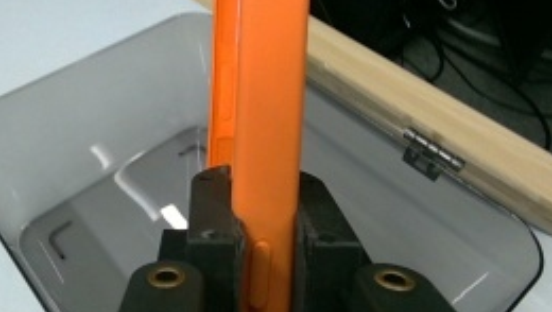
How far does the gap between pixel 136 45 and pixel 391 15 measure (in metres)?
1.326

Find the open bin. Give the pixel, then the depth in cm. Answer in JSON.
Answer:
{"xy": [22, 128], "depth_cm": 24.4}

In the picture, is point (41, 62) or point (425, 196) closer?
point (425, 196)

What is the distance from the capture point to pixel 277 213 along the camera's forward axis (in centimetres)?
8.1

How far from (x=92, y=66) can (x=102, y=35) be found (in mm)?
187

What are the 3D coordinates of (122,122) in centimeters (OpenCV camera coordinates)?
(-10.5, -2.3, 30.4)

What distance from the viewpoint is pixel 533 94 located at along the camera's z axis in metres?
1.690

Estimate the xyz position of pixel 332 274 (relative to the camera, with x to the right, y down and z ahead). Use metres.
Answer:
(0.009, 0.019, 0.074)

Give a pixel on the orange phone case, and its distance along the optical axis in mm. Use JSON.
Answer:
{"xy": [268, 96], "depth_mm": 79}

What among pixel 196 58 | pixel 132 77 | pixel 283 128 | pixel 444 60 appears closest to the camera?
pixel 283 128

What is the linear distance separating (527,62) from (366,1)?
60.7 cm

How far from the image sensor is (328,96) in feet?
0.879

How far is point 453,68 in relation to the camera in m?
1.733

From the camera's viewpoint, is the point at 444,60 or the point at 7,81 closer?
the point at 7,81

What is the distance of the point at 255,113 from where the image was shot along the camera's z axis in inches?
3.11

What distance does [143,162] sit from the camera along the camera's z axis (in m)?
0.330

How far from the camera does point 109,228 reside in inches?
11.40

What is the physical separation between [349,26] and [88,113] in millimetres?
1306

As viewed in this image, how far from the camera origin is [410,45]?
5.909ft
